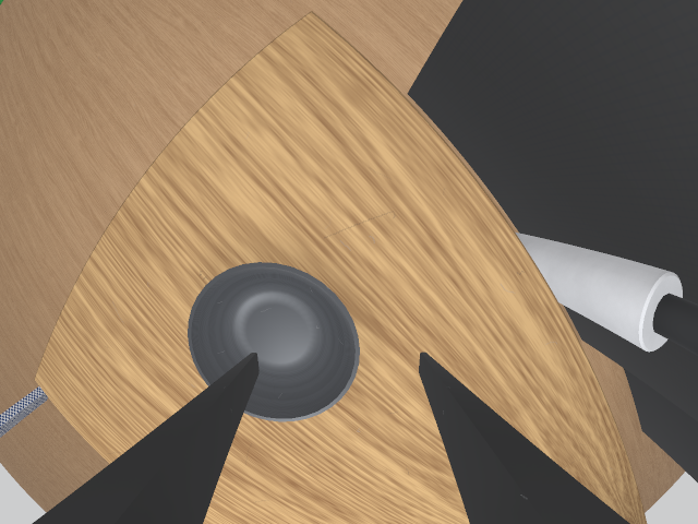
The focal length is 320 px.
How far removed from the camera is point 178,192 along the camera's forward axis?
0.706 feet

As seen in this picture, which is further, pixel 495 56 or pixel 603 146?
pixel 495 56

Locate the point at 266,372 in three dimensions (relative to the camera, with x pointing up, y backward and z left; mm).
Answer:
(-87, -237, 65)

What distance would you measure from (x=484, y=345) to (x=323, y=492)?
0.222 m

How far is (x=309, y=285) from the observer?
0.211 metres

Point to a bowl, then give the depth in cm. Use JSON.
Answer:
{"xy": [281, 336], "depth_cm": 23.2}

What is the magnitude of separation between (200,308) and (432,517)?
13.65 inches

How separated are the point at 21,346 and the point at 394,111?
2318 mm

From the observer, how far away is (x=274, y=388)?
0.233 meters

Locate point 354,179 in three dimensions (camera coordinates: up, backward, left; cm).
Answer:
(5.7, -21.5, -0.4)

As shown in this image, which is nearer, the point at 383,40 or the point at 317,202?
the point at 317,202

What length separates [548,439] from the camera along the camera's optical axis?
265 mm

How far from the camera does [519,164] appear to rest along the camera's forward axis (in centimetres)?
71.8

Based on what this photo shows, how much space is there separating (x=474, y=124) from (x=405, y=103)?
0.687 metres

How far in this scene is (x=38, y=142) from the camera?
0.952m

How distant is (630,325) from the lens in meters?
0.237

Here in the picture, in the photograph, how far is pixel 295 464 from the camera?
26.3 cm
